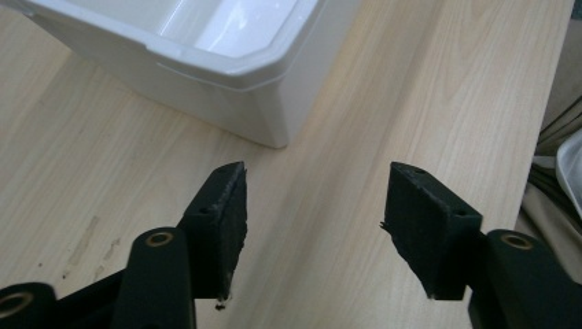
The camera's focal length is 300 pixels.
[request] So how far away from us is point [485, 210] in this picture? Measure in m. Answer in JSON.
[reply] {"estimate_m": 0.211}
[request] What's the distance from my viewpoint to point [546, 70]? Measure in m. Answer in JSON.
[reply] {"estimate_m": 0.233}
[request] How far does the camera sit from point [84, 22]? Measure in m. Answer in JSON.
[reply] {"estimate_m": 0.125}
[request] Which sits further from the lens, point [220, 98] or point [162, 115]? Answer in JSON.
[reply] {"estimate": "point [162, 115]"}
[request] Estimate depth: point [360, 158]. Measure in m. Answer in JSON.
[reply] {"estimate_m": 0.228}
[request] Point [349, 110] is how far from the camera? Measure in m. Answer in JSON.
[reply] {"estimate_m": 0.238}
